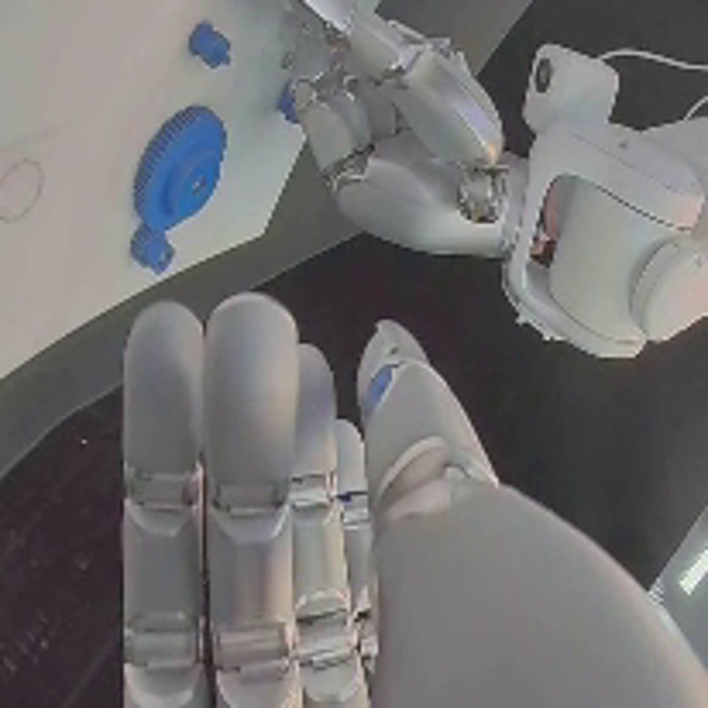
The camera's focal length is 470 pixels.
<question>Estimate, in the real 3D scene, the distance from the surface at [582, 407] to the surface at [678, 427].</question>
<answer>Approximately 305 millimetres</answer>
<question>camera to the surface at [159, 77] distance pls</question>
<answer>Approximately 224 millimetres</answer>
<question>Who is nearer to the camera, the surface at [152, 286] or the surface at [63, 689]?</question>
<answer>The surface at [152, 286]</answer>
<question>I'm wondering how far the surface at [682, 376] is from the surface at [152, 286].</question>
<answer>Approximately 1297 millimetres</answer>
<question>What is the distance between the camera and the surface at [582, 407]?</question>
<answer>Approximately 1169 millimetres</answer>
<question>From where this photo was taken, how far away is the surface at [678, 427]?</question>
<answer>Approximately 1105 millimetres</answer>
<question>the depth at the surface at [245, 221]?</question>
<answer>Approximately 415 millimetres</answer>
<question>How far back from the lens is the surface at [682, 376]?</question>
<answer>Approximately 1096 millimetres</answer>
